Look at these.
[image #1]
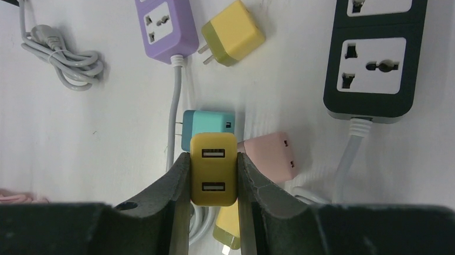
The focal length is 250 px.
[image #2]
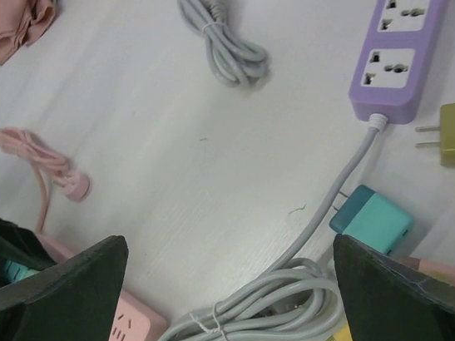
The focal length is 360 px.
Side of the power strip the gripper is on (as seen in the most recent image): left
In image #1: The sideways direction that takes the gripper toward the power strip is right.
